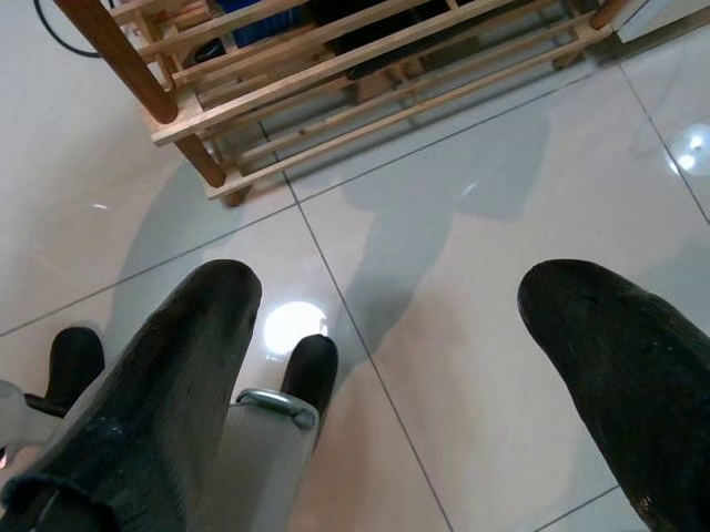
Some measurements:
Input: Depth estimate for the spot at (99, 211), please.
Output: That's 64.4 centimeters.
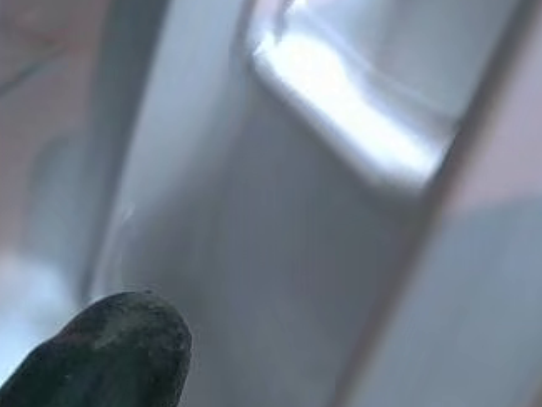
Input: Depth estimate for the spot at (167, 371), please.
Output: That's 9.3 centimeters.
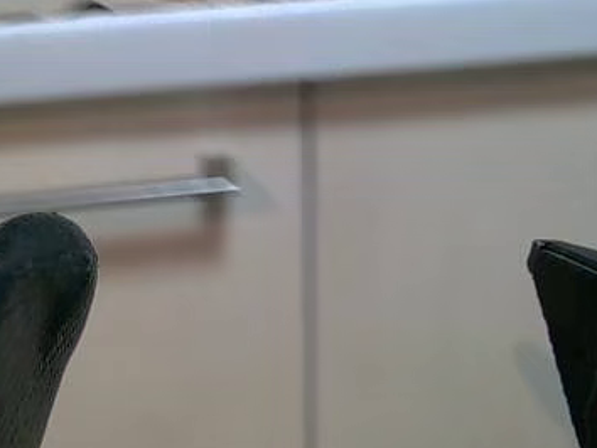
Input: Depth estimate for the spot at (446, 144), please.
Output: That's 37.8 centimeters.
